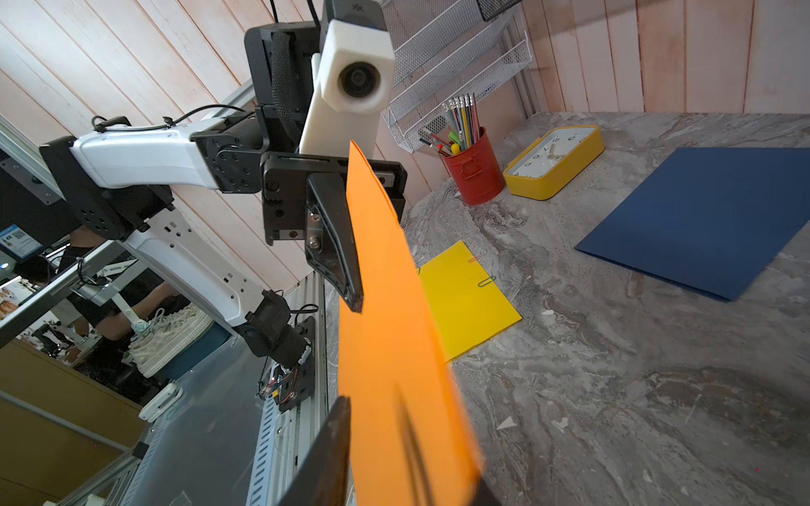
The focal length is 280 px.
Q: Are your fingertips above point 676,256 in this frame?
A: no
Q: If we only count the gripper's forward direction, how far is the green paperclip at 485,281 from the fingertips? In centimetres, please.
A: 30.8 centimeters
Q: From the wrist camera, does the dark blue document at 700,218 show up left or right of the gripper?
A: right
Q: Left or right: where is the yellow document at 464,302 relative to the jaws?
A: right
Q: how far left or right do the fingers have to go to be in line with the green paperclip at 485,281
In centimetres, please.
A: right by 14.5 centimeters
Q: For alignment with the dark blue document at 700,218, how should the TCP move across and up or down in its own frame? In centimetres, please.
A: right by 35.0 centimeters, down by 2.5 centimeters
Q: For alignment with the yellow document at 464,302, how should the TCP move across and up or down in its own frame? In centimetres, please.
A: right by 11.2 centimeters, down by 17.2 centimeters
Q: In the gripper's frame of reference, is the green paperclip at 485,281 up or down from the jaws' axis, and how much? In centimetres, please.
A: down by 14.8 centimeters
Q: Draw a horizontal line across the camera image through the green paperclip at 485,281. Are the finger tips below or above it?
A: below
